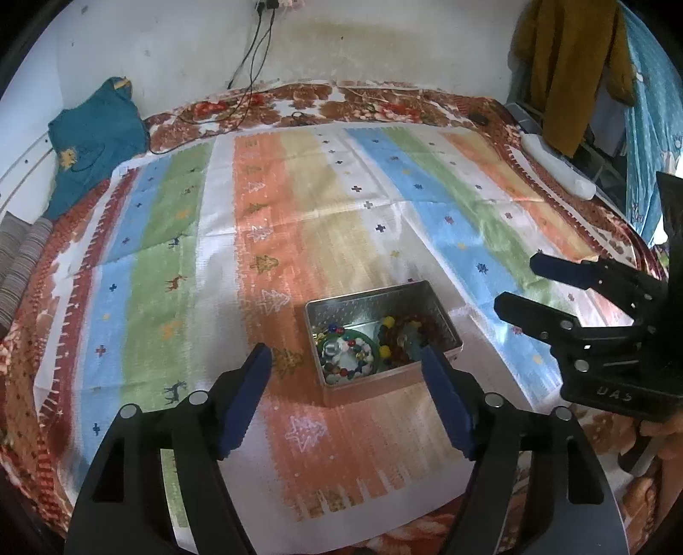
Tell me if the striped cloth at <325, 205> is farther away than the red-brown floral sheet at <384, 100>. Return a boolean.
false

